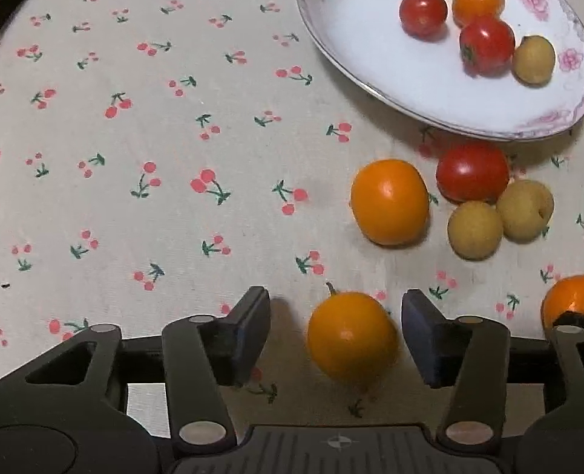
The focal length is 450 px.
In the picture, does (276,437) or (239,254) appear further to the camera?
(239,254)

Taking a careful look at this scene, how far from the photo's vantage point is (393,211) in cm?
17.8

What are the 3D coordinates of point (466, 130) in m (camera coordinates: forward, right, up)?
(0.182, 0.075, 0.046)

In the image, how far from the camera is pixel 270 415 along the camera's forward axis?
17.1 cm

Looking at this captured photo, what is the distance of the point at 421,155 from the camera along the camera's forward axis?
0.218 m

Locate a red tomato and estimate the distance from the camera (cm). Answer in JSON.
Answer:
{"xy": [472, 171], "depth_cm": 19.2}

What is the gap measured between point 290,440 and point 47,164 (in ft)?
0.639

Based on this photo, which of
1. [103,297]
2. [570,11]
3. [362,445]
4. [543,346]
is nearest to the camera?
[362,445]

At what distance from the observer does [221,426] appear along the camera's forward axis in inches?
2.66

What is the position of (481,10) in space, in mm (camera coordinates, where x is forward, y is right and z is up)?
(226, 110, 133)

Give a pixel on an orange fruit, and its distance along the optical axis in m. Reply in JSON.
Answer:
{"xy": [353, 334], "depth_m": 0.146}

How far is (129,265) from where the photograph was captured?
0.188 m

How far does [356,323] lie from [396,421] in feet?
0.189

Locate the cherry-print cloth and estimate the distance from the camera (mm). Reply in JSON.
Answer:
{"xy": [128, 149], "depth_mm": 207}

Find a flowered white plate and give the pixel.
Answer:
(328, 28)

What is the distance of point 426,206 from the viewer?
183 millimetres

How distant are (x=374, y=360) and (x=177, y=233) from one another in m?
0.100

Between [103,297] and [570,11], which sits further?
[570,11]

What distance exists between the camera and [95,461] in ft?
0.181

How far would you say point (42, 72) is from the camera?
219 mm

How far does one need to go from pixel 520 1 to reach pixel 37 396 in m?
0.329
